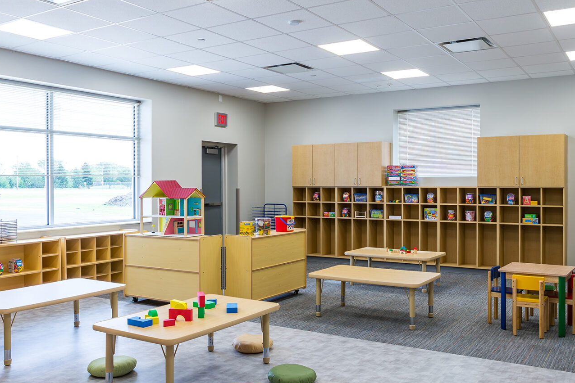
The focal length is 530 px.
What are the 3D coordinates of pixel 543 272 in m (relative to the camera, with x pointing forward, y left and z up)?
(5.05, -2.47, -0.78)

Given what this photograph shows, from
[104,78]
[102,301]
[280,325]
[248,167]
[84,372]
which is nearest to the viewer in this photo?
[84,372]

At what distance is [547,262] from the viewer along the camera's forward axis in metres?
8.34

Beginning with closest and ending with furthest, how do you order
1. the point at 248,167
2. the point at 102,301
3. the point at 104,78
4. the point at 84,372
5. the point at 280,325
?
the point at 84,372 < the point at 280,325 < the point at 102,301 < the point at 104,78 < the point at 248,167

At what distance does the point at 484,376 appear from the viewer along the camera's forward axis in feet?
12.7

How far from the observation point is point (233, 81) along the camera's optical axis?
8685 mm

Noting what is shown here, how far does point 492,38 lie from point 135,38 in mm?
4127

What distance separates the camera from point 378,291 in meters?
7.08

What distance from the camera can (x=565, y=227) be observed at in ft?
26.0

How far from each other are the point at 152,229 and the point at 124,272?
632 mm

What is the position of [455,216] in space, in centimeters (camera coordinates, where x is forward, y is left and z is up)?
(896, -286, -42)

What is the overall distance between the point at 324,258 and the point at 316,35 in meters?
5.08

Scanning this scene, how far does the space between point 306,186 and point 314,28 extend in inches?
184

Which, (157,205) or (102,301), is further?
(157,205)

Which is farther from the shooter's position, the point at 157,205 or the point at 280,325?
the point at 157,205

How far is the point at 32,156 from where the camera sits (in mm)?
7076

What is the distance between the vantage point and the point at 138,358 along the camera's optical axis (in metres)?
4.35

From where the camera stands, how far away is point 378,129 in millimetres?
9842

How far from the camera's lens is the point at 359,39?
246 inches

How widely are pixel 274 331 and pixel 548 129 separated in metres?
5.82

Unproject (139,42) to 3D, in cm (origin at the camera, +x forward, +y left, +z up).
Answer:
(631, 175, 176)

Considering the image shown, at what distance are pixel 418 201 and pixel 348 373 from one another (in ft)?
18.4

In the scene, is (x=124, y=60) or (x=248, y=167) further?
(x=248, y=167)
